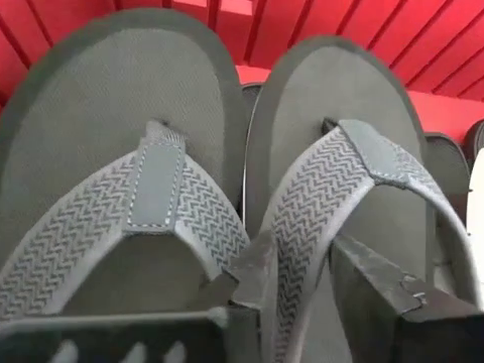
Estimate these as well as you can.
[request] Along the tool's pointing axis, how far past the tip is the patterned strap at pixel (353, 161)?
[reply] 0.006 metres
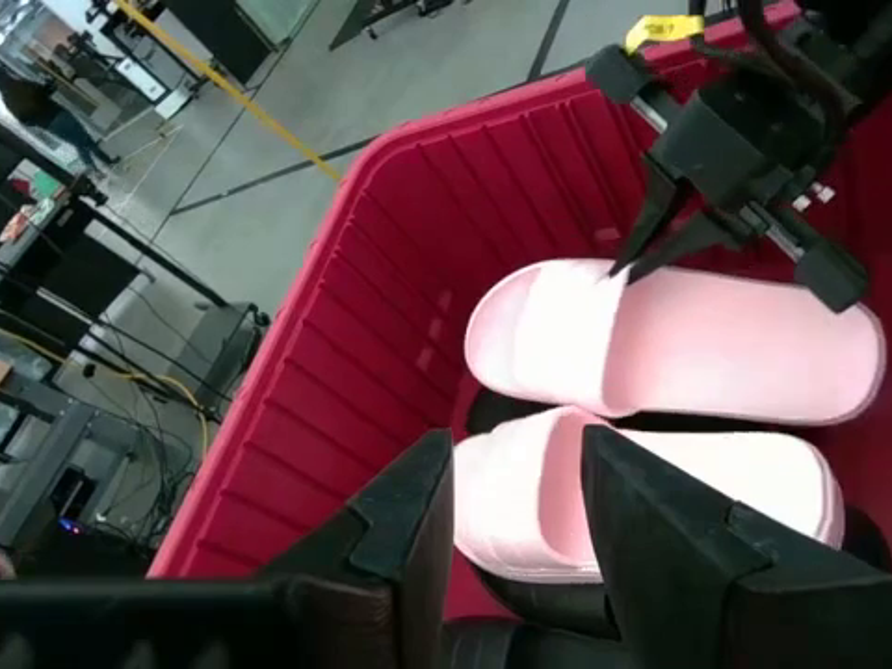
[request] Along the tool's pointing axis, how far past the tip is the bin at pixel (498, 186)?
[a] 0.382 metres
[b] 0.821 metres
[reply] [a] 0.382 metres
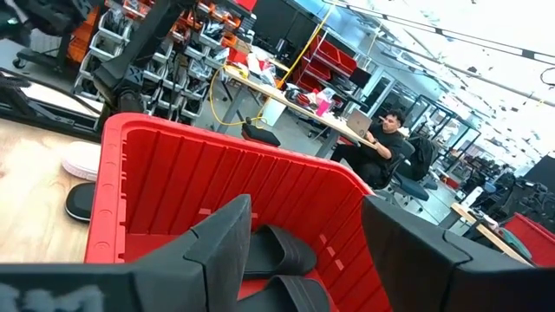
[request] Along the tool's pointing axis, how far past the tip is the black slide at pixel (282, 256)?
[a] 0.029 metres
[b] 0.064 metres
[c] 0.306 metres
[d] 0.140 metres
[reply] [c] 0.306 metres
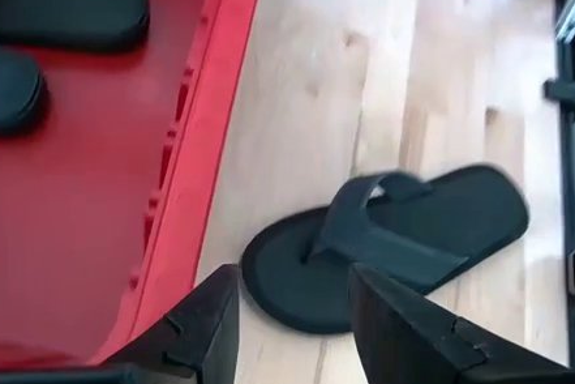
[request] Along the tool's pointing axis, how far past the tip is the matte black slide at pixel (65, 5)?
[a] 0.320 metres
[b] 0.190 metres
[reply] [a] 0.320 metres
